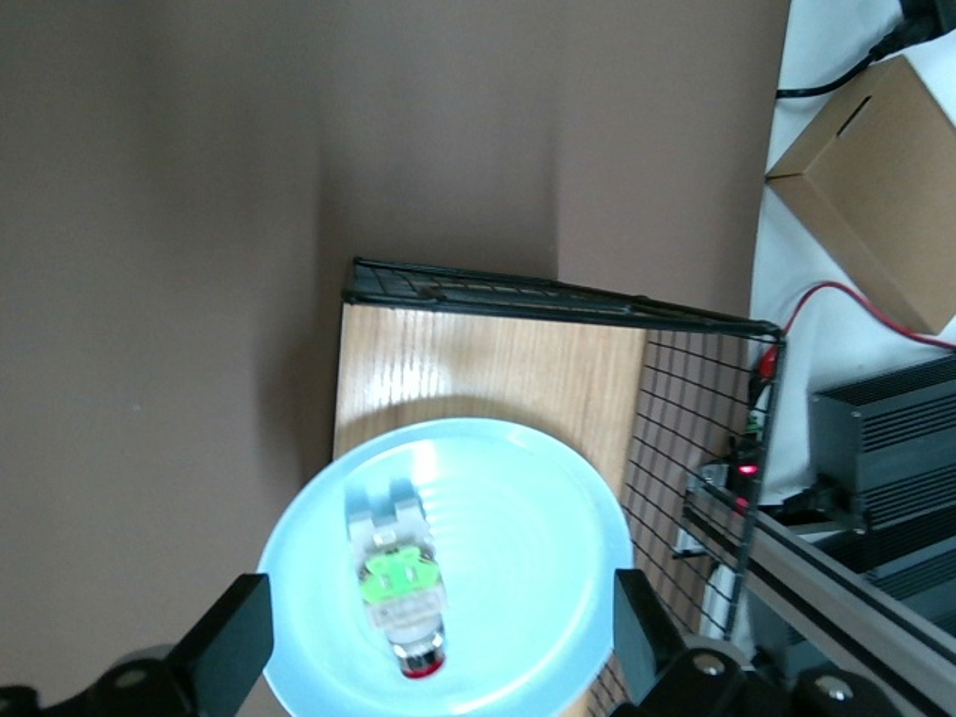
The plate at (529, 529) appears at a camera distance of thirty centimetres.
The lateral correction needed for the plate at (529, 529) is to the right.
